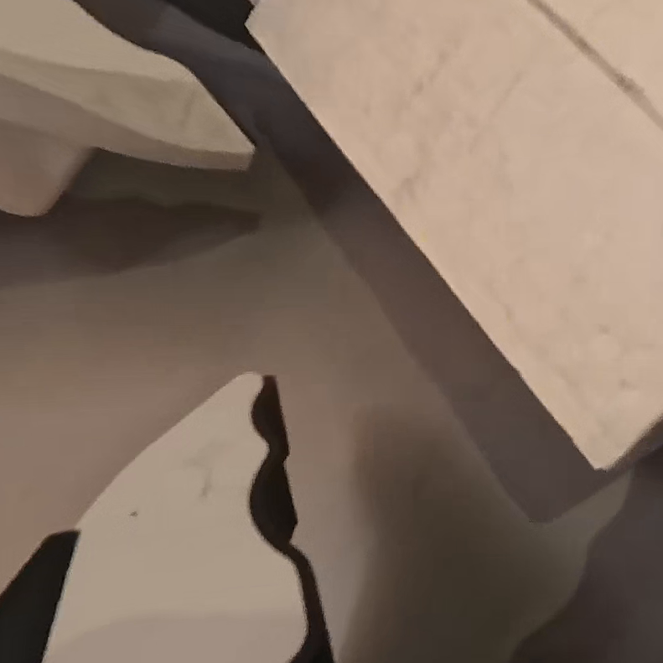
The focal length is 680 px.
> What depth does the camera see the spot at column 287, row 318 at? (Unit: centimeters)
~19.1 cm
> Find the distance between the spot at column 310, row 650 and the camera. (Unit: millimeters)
~70 mm
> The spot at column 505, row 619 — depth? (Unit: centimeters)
~13.8 cm
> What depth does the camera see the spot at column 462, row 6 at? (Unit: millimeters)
~147 mm
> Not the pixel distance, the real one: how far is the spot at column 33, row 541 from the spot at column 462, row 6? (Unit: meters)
~0.160 m
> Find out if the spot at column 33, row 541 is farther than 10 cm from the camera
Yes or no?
yes
